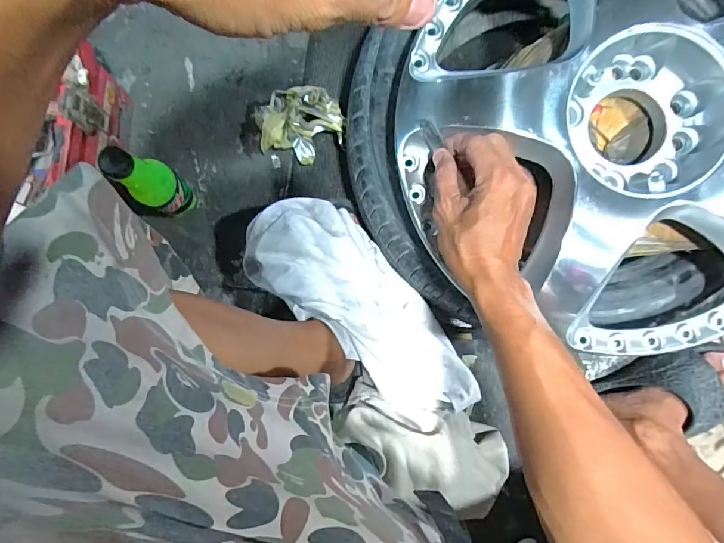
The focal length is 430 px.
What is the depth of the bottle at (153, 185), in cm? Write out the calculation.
Opposite edges: (106, 146), (179, 214)
Actual size ≈ 12.3 cm
Size in pixels = √((179 - 106)² + (214 - 146)²) = 100 px
Depth = focal length × actual size / size in pixels = 430 × 12.3 / 100 = 52.9 cm
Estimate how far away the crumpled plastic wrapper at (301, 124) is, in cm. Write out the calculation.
Opposite edges: (254, 118), (344, 118)
Actual size ≈ 12.6 cm
Size in pixels = 344 - 254 = 90 px
Depth = focal length × actual size / size in pixels = 430 × 12.6 / 90 = 60.2 cm
